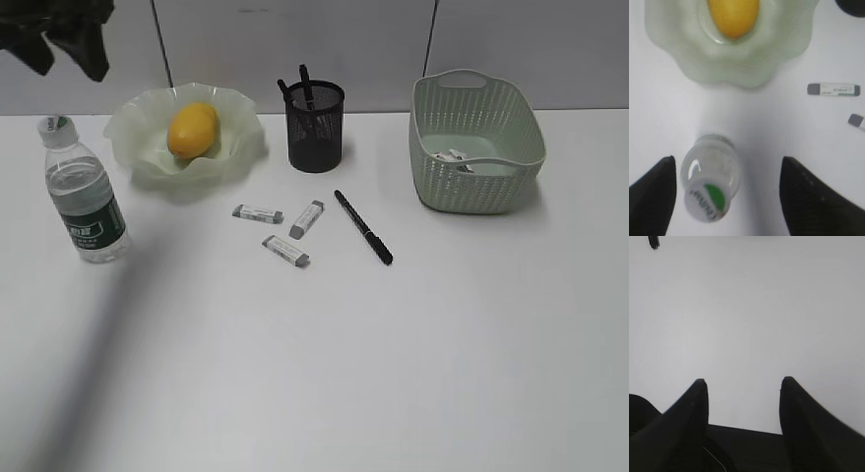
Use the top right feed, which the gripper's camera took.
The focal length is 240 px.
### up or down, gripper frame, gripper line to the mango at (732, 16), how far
7.4 centimeters up in the tool frame.

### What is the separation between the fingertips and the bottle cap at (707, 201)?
The bottle cap at (707, 201) is 5.1 centimeters away.

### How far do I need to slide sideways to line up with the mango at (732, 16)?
Should be 0.9 centimeters right.

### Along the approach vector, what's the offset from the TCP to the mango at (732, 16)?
Estimated 20.3 centimeters.

